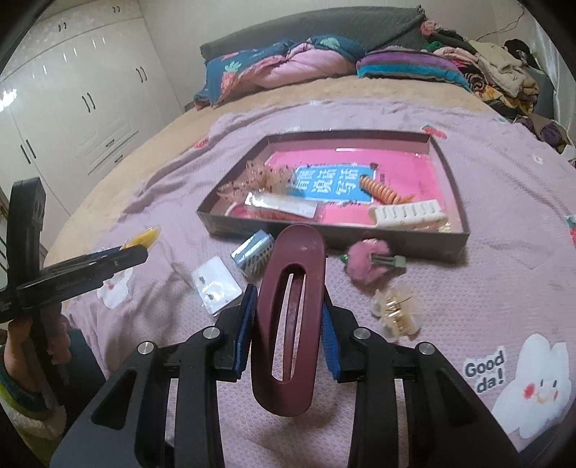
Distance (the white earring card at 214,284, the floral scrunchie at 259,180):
15 centimetres.
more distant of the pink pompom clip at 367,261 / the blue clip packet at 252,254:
The blue clip packet.
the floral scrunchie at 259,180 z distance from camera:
29 centimetres.
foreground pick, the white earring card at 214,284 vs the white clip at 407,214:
The white clip.
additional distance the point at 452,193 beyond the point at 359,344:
12 centimetres.
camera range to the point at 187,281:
23 centimetres.
